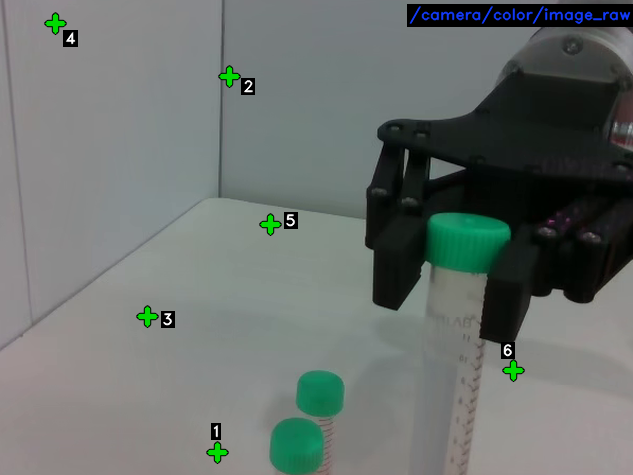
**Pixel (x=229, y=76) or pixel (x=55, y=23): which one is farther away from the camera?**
pixel (x=229, y=76)

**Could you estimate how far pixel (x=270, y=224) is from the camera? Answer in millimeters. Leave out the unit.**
766

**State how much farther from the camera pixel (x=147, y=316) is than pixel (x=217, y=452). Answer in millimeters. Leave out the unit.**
143

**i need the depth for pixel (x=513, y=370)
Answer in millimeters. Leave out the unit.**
519

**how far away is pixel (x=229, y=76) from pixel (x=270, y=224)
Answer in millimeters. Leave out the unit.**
193

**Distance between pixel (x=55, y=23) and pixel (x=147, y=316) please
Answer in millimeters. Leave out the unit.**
239

